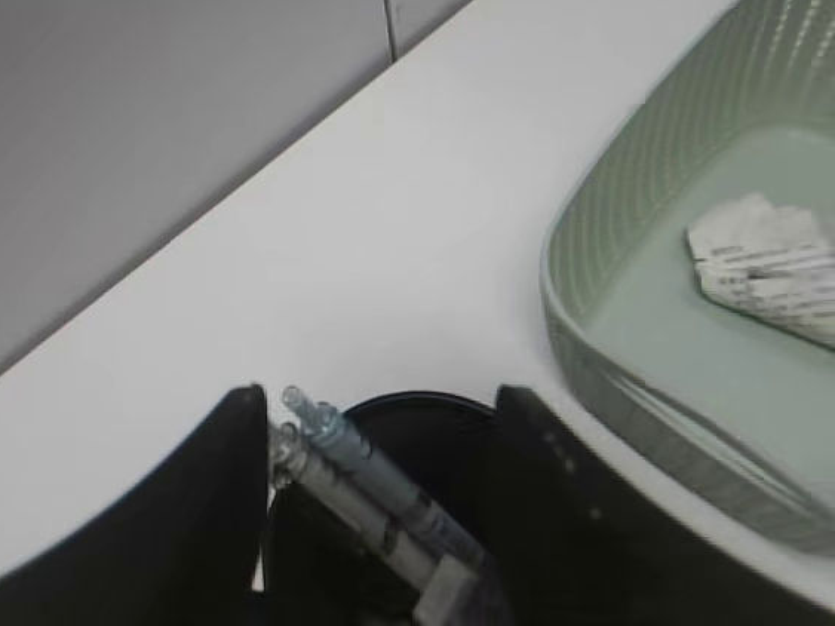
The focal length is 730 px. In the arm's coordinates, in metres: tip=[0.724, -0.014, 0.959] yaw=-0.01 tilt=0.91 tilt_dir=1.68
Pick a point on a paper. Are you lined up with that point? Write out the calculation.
Paper: at (764, 255)
Going straight down, the gripper lands at: (422, 548)
Gap right in the image: about 0.137 m
Gap up in the image: about 0.117 m
Image right, in the arm's axes = (cos(yaw), sin(yaw)) = (cos(-0.01), sin(-0.01)) = (1.000, -0.010)
Image up, in the arm's axes = (-sin(yaw), cos(yaw)) = (0.010, 1.000)
Move = gap right * image right + gap up * image up = 0.137 * (1.000, -0.010) + 0.117 * (0.010, 1.000) = (0.138, 0.116) m
Target = tip + move = (0.724, -0.014) + (0.138, 0.116) = (0.862, 0.102) m
Distance to move = sqrt(0.138^2 + 0.116^2) = 0.180 m
Lined up (within 0.02 m)? 0.180 >= 0.02, so no
